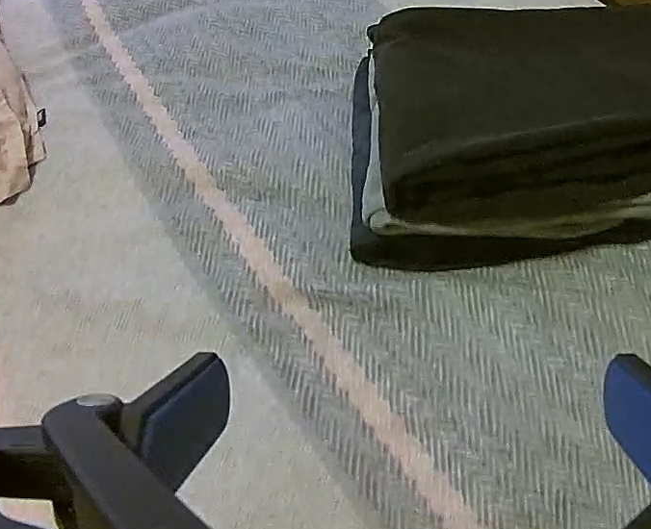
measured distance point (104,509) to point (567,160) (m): 0.550
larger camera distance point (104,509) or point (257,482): point (257,482)
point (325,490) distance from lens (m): 0.537
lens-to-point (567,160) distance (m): 0.563
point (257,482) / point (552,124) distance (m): 0.376
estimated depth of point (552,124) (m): 0.548
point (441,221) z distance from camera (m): 0.595
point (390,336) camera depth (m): 0.613
